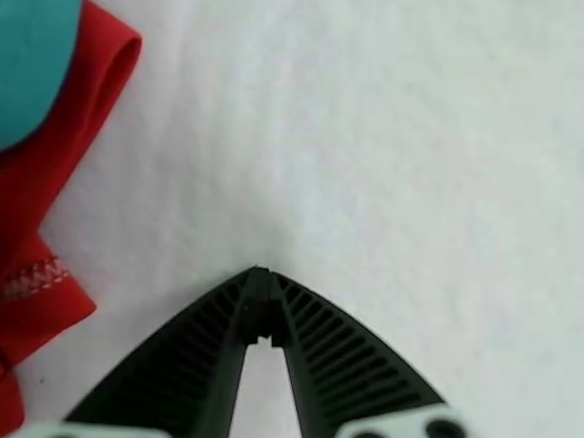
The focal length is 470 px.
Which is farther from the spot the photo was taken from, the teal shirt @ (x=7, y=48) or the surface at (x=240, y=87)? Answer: The surface at (x=240, y=87)
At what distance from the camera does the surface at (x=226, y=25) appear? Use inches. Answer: About 4.3 in
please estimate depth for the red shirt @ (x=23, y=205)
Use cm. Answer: About 10.5 cm
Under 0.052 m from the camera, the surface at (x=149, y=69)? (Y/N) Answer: N
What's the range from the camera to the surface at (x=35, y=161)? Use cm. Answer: About 10.3 cm
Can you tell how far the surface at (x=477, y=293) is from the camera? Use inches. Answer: About 4.7 in
